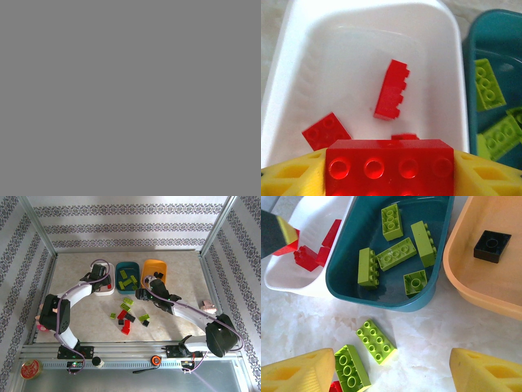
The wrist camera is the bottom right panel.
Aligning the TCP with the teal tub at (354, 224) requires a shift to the left.
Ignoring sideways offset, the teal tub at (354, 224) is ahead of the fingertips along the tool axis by 23.2 cm.
